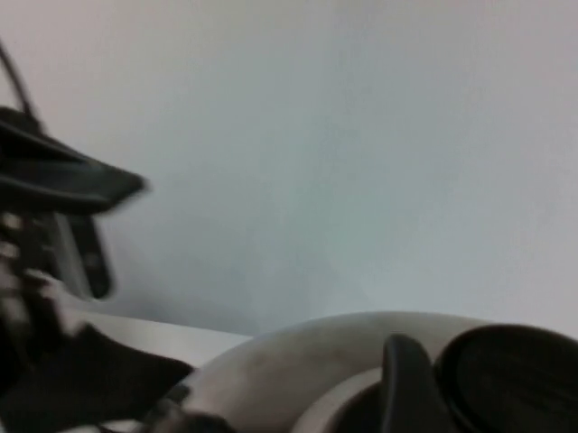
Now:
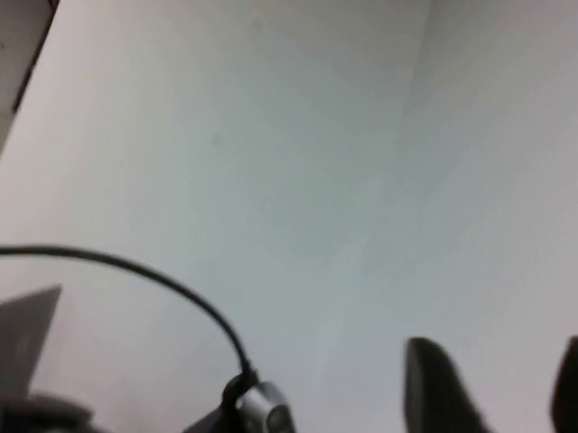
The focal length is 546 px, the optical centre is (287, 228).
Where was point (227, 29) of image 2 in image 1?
out of view
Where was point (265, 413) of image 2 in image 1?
moved
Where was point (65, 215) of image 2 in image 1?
out of view
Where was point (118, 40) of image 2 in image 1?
out of view
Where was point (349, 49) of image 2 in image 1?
out of view
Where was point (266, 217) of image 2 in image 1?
out of view
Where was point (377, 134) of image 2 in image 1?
out of view
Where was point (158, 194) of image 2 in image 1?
out of view
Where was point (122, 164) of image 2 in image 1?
out of view
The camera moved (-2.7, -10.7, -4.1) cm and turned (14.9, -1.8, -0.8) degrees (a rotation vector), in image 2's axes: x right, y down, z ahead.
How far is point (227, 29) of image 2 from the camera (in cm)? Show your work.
Match in image 1: out of view, so can't triangulate
Depth by eye ≈ 88.7 cm
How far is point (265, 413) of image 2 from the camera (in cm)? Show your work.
Match in image 1: it moved, so can't triangulate
Depth by eye ≈ 31.8 cm
